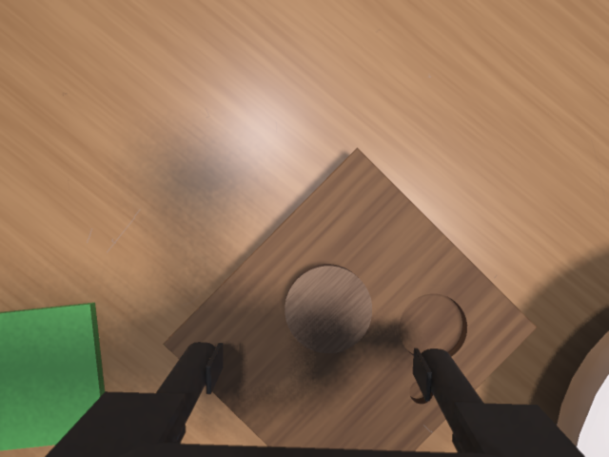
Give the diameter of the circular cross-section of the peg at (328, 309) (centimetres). 3.6 cm
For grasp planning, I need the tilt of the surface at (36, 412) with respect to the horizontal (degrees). 0°
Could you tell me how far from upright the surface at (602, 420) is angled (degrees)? 81°
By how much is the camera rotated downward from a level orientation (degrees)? 89°
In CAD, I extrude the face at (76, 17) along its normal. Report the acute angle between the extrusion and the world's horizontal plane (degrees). 90°
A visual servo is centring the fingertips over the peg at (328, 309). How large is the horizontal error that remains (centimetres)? 1.3 cm
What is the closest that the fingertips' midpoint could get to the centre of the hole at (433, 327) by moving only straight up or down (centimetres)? 5.2 cm
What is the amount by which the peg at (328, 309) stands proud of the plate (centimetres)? 0.9 cm
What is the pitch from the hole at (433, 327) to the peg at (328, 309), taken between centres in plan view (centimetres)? 4.7 cm
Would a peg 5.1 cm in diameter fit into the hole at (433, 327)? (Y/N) N
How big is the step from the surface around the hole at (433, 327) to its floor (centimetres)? 0.6 cm
